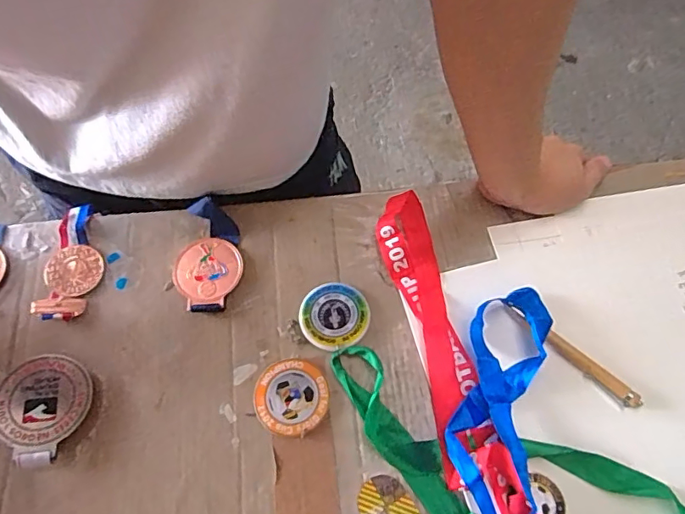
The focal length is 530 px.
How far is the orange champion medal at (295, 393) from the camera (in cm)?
43.5
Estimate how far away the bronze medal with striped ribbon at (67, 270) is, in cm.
49.0
